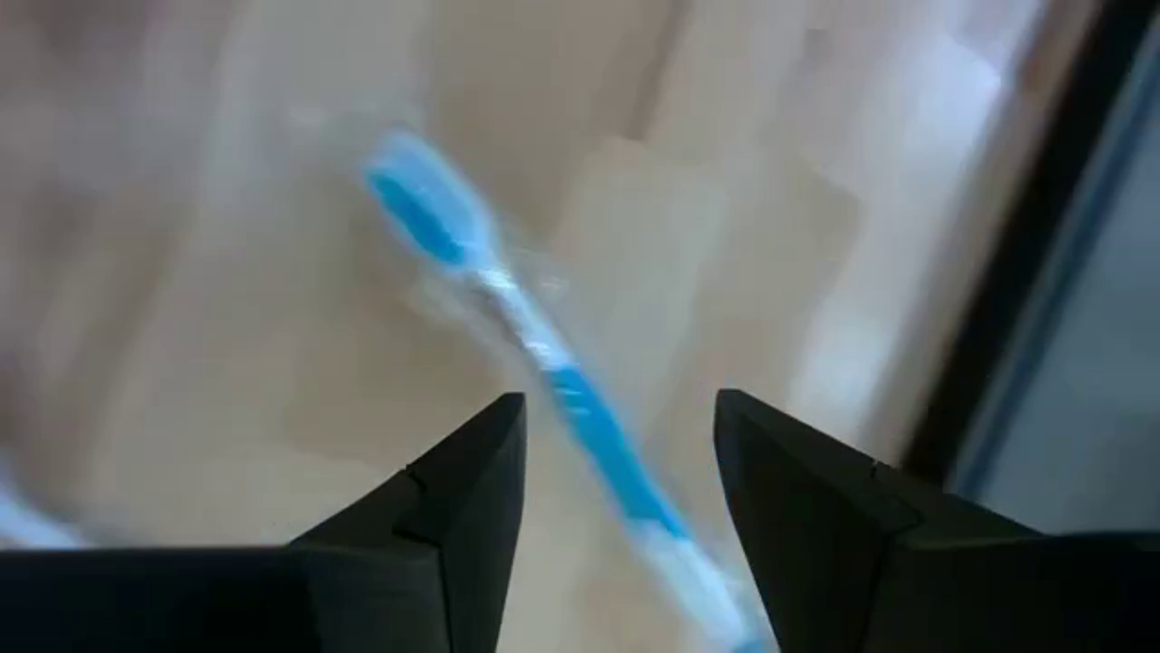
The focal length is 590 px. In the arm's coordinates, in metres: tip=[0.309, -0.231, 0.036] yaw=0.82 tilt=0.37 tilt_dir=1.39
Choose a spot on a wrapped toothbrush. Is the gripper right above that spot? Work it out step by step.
Wrapped toothbrush: pixel (526, 345)
Where the gripper would land: (562, 364)
Error right in the image ≈ -0.009 m
Error up in the image ≈ 0.005 m
Image right, in the arm's axes = (cos(yaw), sin(yaw)) = (cos(0.82), sin(0.82)) = (0.682, 0.731)
Image up, in the arm's axes = (-sin(yaw), cos(yaw)) = (-0.731, 0.682)
Move = error right · image right + error up · image up = -0.009 · (0.682, 0.731) + 0.005 · (-0.731, 0.682) = (-0.010, -0.003) m
Target = tip + move = (0.309, -0.231) + (-0.010, -0.003) = (0.299, -0.234) m
Distance to move = √((-0.010)² + (-0.003)²) = 0.010 m
Lined up (within 0.02 m)? 0.010 < 0.02, so yes
